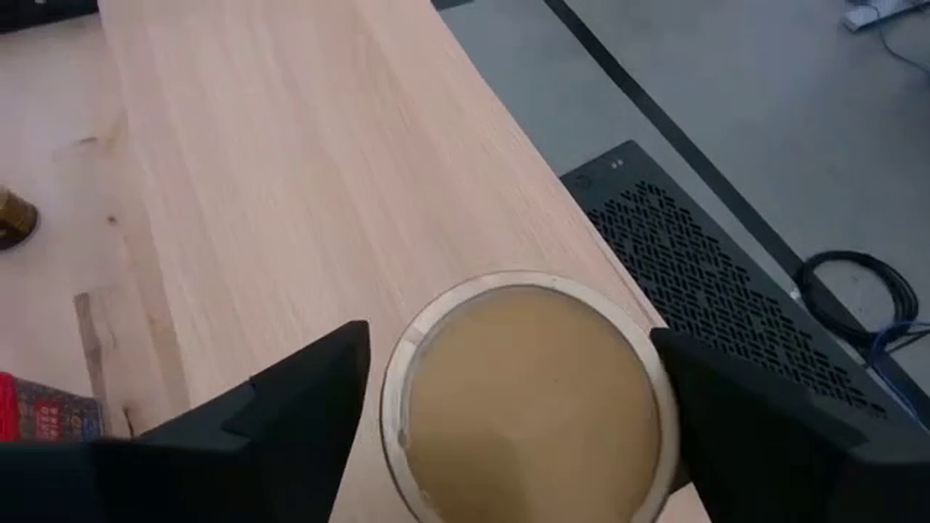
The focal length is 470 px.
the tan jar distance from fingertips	0.02 m
